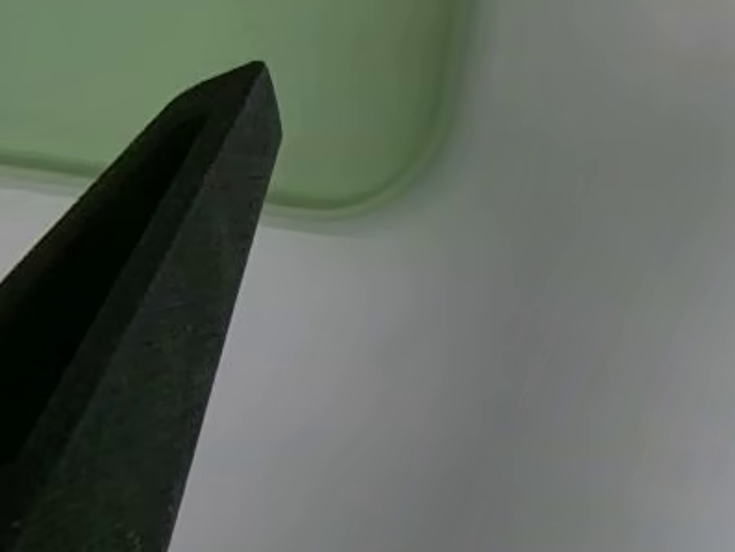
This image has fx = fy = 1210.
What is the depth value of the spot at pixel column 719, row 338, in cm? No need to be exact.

31

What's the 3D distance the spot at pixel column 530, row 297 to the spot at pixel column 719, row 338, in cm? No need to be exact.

5

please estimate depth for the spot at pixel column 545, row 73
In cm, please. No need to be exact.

33

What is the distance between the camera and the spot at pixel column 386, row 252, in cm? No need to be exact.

35

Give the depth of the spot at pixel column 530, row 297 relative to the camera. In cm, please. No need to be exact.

33

